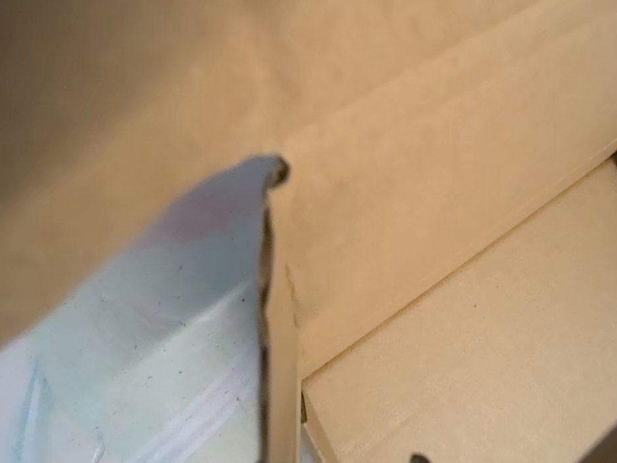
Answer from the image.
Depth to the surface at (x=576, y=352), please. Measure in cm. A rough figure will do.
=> 28 centimetres
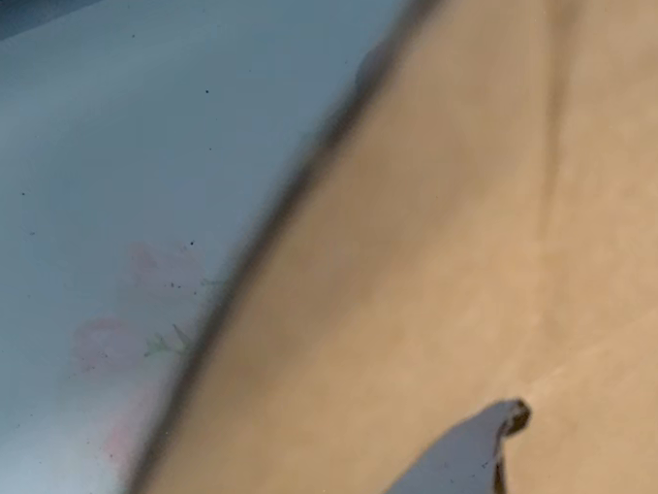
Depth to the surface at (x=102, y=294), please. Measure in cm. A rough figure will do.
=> 29 centimetres
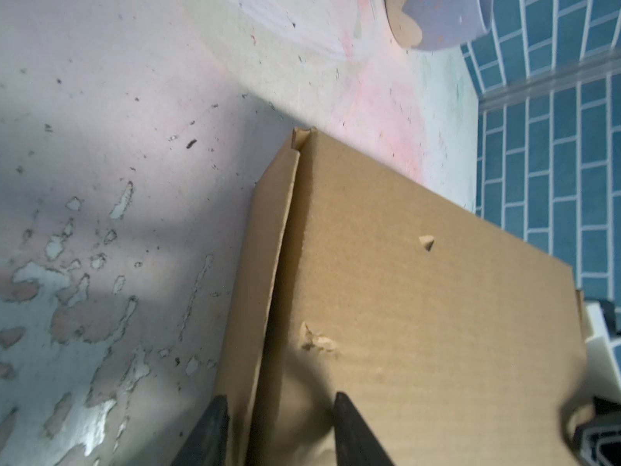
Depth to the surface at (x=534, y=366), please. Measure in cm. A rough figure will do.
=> 20 centimetres
